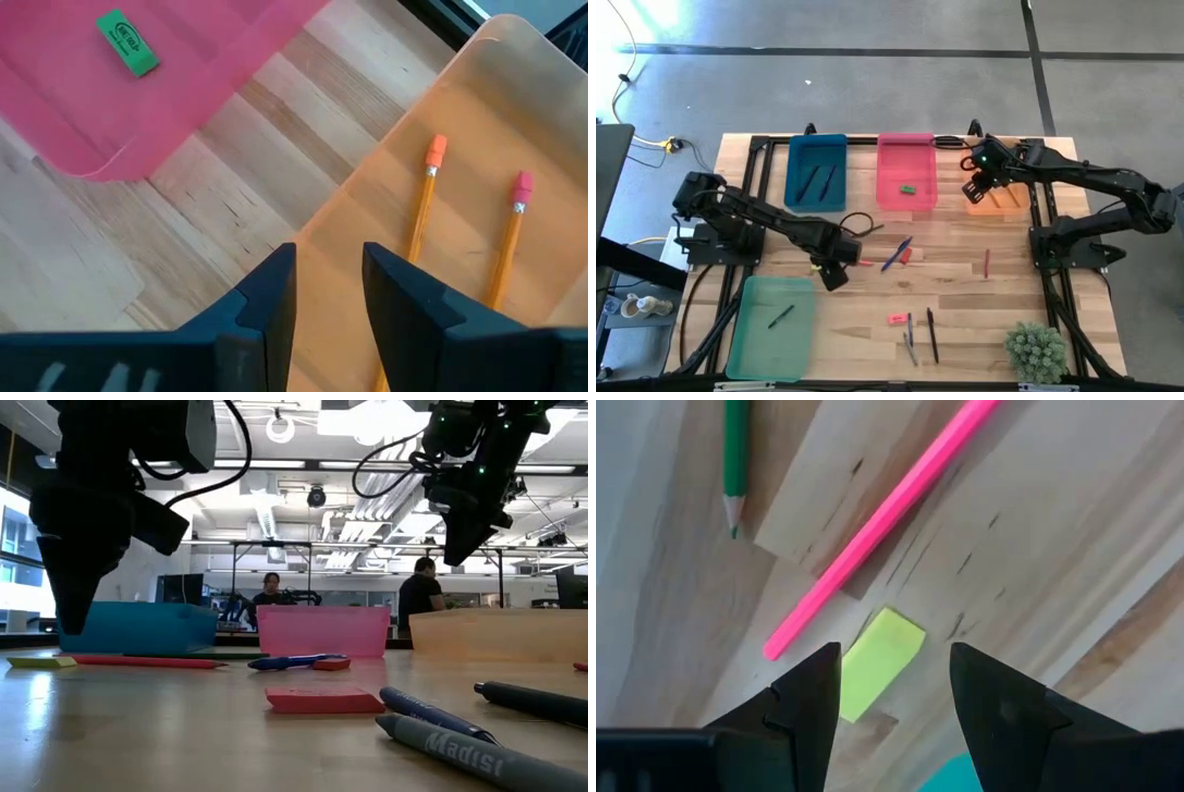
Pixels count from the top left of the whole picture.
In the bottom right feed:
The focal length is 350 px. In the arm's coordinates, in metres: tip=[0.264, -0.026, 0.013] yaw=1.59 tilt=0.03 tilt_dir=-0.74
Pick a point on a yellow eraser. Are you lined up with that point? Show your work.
Yellow eraser: pixel (880, 661)
Spot straight below the gripper: (897, 623)
Offset right in the image ≈ -0.006 m
Offset up in the image ≈ -0.017 m
Image right, in the arm's axes = (cos(yaw), sin(yaw)) = (cos(1.59), sin(1.59)) = (-0.019, 1.000)
Image up, in the arm's axes = (-sin(yaw), cos(yaw)) = (-1.000, -0.019)
Move = offset right × image right + offset up × image up = -0.006 × (-0.019, 1.000) + (-0.017) × (-1.000, -0.019) = (0.017, -0.006) m
Target = tip + move = (0.264, -0.026) + (0.017, -0.006) = (0.281, -0.032) m
Distance to move = √(0.017² + (-0.006)²) = 0.018 m
Lined up (within 0.02 m)? 0.018 < 0.02, so yes
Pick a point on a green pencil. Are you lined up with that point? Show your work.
Green pencil: pixel (737, 460)
Spot straight below the gripper: (897, 623)
Offset right in the image ≈ -0.052 m
Offset up in the image ≈ 0.058 m
Image right, in the arm's axes = (cos(yaw), sin(yaw)) = (cos(1.59), sin(1.59)) = (-0.019, 1.000)
Image up, in the arm's axes = (-sin(yaw), cos(yaw)) = (-1.000, -0.019)
Move = offset right × image right + offset up × image up = -0.052 × (-0.019, 1.000) + 0.058 × (-1.000, -0.019) = (-0.057, -0.053) m
Target = tip + move = (0.264, -0.026) + (-0.057, -0.053) = (0.207, -0.079) m
Distance to move = √((-0.057)² + (-0.053)²) = 0.078 m
Lined up (within 0.02 m)? 0.078 ≥ 0.02, so no
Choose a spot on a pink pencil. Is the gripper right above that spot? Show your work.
Pink pencil: pixel (878, 520)
Spot straight below the gripper: (897, 623)
Offset right in the image ≈ -0.007 m
Offset up in the image ≈ 0.039 m
Image right, in the arm's axes = (cos(yaw), sin(yaw)) = (cos(1.59), sin(1.59)) = (-0.019, 1.000)
Image up, in the arm's axes = (-sin(yaw), cos(yaw)) = (-1.000, -0.019)
Move = offset right × image right + offset up × image up = -0.007 × (-0.019, 1.000) + 0.039 × (-1.000, -0.019) = (-0.039, -0.008) m
Target = tip + move = (0.264, -0.026) + (-0.039, -0.008) = (0.225, -0.034) m
Distance to move = √((-0.039)² + (-0.008)²) = 0.040 m
Lined up (within 0.02 m)? 0.040 ≥ 0.02, so no
